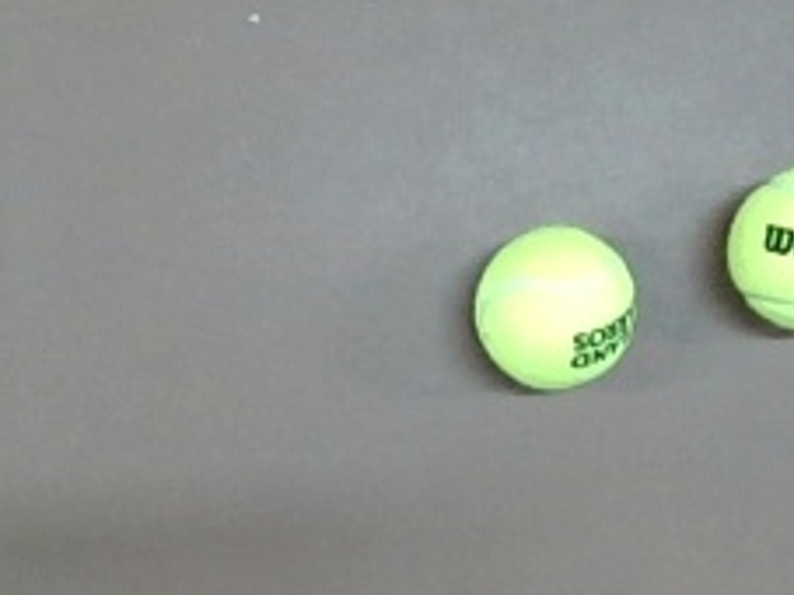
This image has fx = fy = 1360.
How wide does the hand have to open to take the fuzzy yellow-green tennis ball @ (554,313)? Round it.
6 centimetres.
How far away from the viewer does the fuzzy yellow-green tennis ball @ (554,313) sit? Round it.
55 centimetres.
